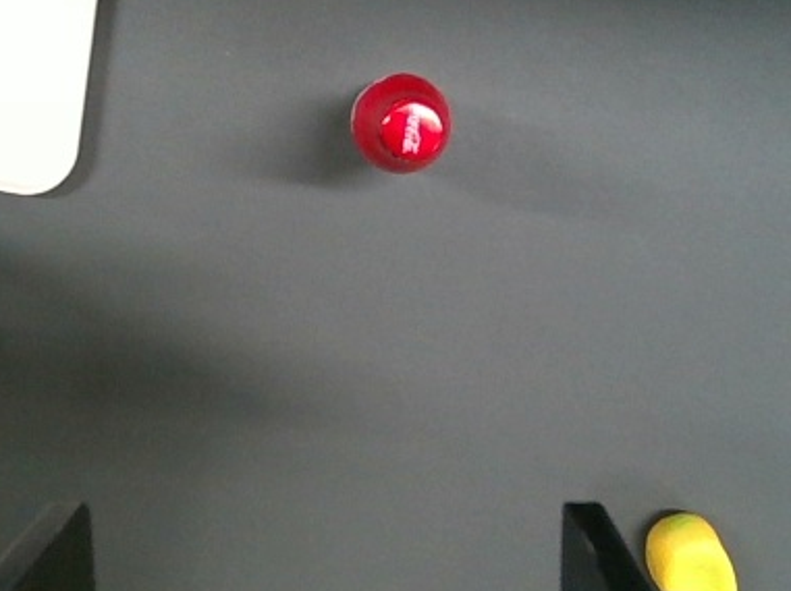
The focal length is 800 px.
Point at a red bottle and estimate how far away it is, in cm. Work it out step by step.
Position in the image: (403, 113)
Opposite edges: (357, 145), (445, 102)
Span in pixels = √((445 - 357)² + (145 - 102)²) = 98 px
Physical span ≈ 5.0 cm
Distance = focal length × physical span / span in pixels = 800 × 5.0 / 98 = 40.8 cm
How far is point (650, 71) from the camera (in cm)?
53.1
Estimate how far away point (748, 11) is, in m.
0.527
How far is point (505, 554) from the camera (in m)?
0.582
